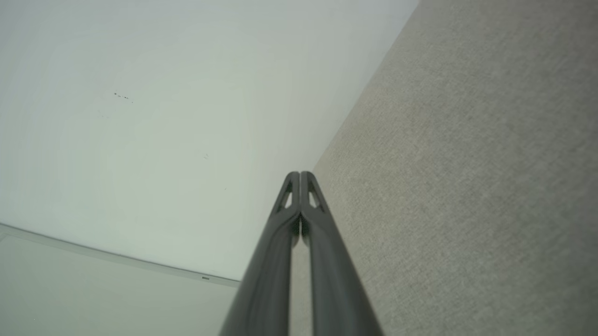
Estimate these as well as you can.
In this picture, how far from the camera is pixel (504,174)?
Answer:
5.6 in
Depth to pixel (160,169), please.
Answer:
28.2 in
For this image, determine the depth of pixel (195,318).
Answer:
37.7 in
